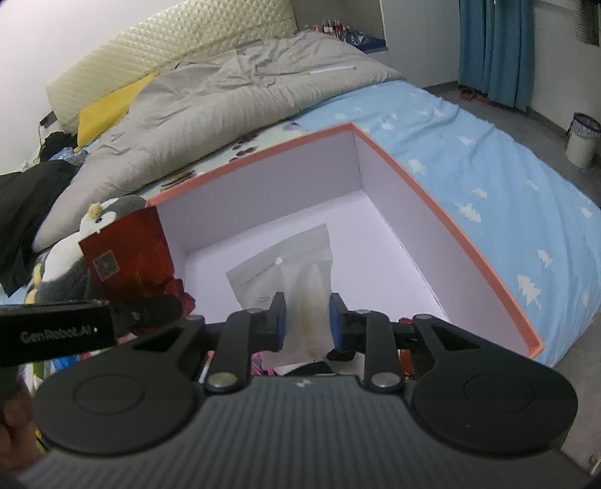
What depth would a depth sensor at the camera report for the translucent white plastic pouch at (297, 271)? Answer in a sentence.
From the lens, the translucent white plastic pouch at (297, 271) is about 5.8 inches away.
What depth would a depth sensor at the camera report for pixel (482, 202)? Answer in a sentence.
From the lens, pixel (482, 202) is about 14.0 inches away.
What depth would a depth sensor at the camera report for pixel (445, 405)? Answer in a sentence.
From the lens, pixel (445, 405) is about 1.7 inches away.
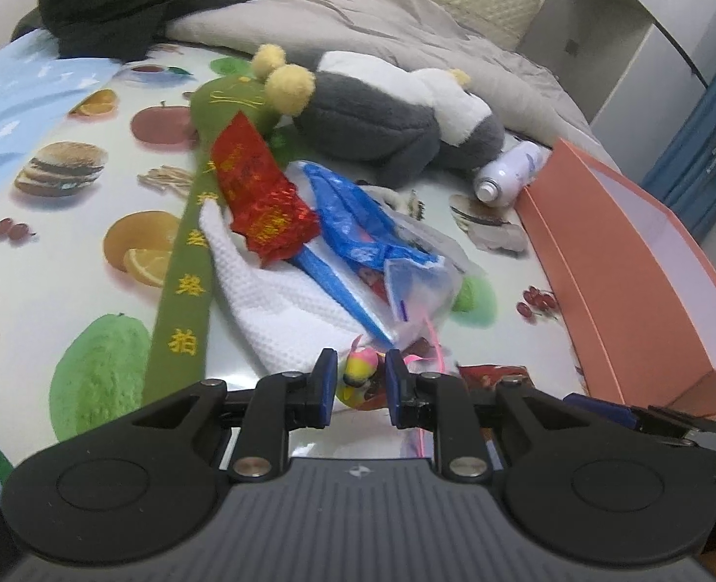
What depth would a depth sensor at the camera report for the fruit-print cloth at (69, 220)? Answer in a sentence.
From the lens, the fruit-print cloth at (69, 220) is about 8.5 inches away.
What depth would a depth sensor at the camera report for the grey quilt at (387, 20)? Answer in a sentence.
From the lens, the grey quilt at (387, 20) is about 28.8 inches away.
What depth would a depth sensor at the camera report for the long green plush stick at (187, 269)? Answer in a sentence.
From the lens, the long green plush stick at (187, 269) is about 7.9 inches away.
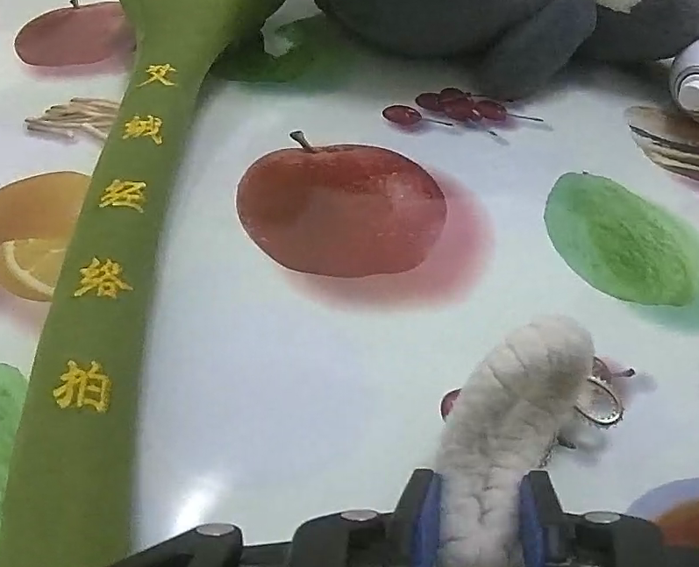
What depth would a depth sensor at the camera report for the green plush stick at (105, 273)? Answer in a sentence.
From the lens, the green plush stick at (105, 273) is about 7.3 inches away.
What depth would a depth sensor at the camera report for pixel (374, 321)? Answer in a sentence.
From the lens, pixel (374, 321) is about 8.7 inches away.
What depth would a depth sensor at the camera report for pixel (136, 388)? Answer in a sentence.
From the lens, pixel (136, 388) is about 6.9 inches away.
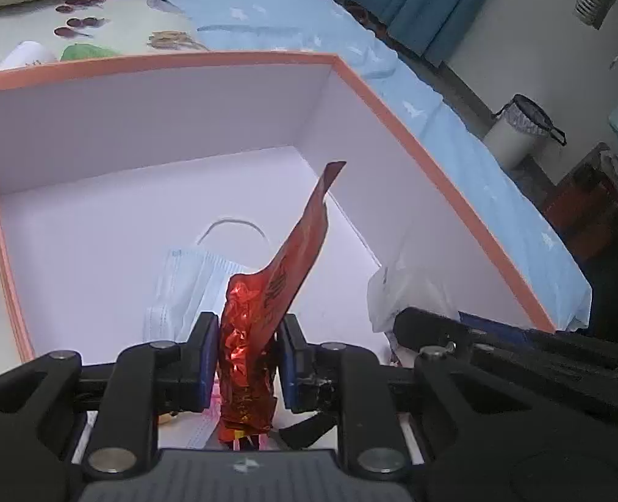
What depth would a depth sensor at the camera report for the crinkled red foil packet at (268, 299)? Answer in a sentence.
From the lens, the crinkled red foil packet at (268, 299) is about 5.2 inches away.
What depth would a depth sensor at the camera report for pixel (13, 398)? Answer in a sentence.
From the lens, pixel (13, 398) is about 2.9 inches away.
What depth would a depth sensor at the camera report for the open orange-rimmed white cardboard box at (402, 140)? Answer in a sentence.
From the lens, the open orange-rimmed white cardboard box at (402, 140) is about 14.3 inches away.
